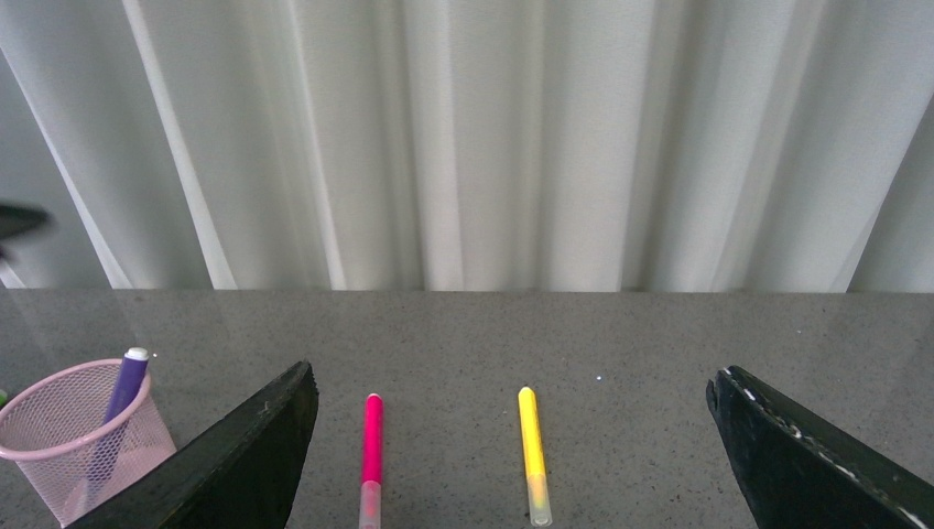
Input: Which horizontal direction in the image must a gripper holding the cup at <66, 453> go to deliver it to the pink pen at <371, 442>, left or right?
Output: right
Input: If every pixel's x is replaced by image width minus x, does the cup at <66, 453> then sit to the left or right of the pink pen at <371, 442>?
Output: right
Input: Suppose a leash fixed at the camera lets a toy go as far as the pink pen at <371, 442> at most. Could the toy get to the cup at <66, 453>?
Output: yes
Input: Is the sign of range_to(the cup at <66, 453>) minus range_to(the pink pen at <371, 442>) positive or negative?
Output: negative
